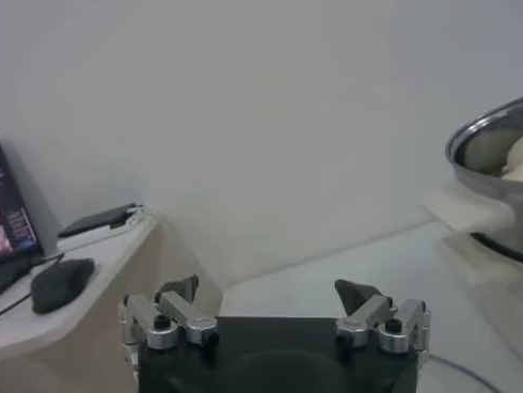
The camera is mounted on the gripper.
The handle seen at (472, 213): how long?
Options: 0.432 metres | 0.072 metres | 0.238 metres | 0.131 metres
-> 0.072 metres
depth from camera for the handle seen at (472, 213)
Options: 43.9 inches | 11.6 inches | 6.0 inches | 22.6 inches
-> 11.6 inches
